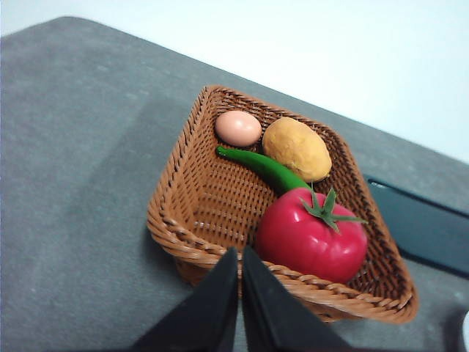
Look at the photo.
1. To back off from the potato, should the gripper head right or left in the camera's view?
A) left
B) right
A)
2. As the camera sees it, are both 'the gripper isn't right of the potato' and 'the potato isn't left of the gripper' true?
A) no
B) yes
B)
